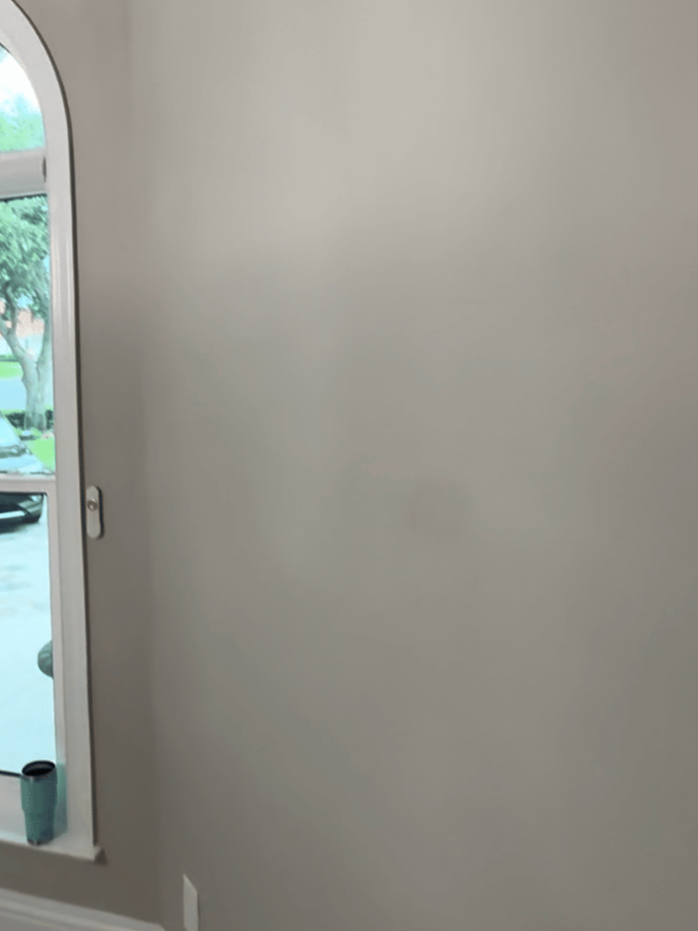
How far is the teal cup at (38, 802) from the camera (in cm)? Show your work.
Endpoints: (38, 759), (38, 845)
Real span ≈ 17.1 cm
Apparent span = 845 - 759 = 86 px
Focal length ≈ 1090 px
Distance from the camera = focal length * real span / apparent span = 1090 * 17.1 / 86 = 216.7 cm
